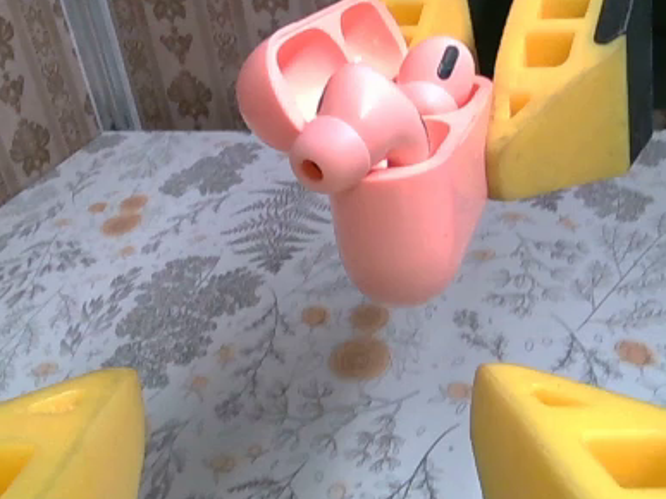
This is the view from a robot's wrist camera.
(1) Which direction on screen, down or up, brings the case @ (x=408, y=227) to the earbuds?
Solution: Up.
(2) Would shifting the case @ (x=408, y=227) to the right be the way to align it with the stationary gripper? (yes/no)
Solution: No.
